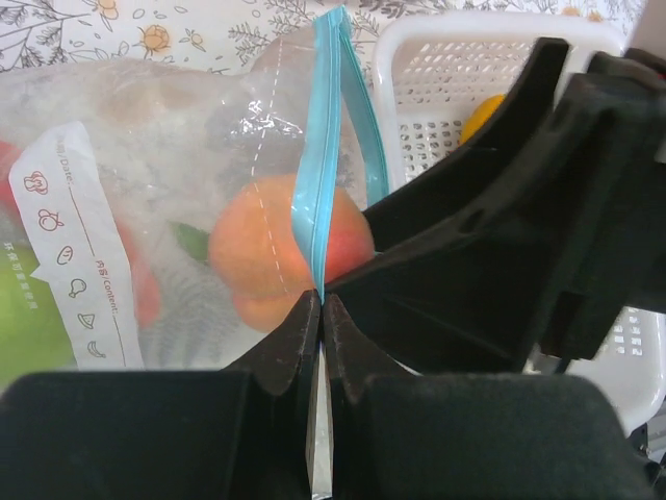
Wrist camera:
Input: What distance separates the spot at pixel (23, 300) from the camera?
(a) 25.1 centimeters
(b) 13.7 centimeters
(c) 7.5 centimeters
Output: a
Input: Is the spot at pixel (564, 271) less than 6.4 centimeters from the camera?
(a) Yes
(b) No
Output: b
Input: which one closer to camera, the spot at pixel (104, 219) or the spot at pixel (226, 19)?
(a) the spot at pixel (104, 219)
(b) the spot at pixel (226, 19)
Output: a
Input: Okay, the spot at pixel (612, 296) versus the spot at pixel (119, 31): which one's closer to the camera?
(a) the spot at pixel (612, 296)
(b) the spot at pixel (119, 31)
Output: a
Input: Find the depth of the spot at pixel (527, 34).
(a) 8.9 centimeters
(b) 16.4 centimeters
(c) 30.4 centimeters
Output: c
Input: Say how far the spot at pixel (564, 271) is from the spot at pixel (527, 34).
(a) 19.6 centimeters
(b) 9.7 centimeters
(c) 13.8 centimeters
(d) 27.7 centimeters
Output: d
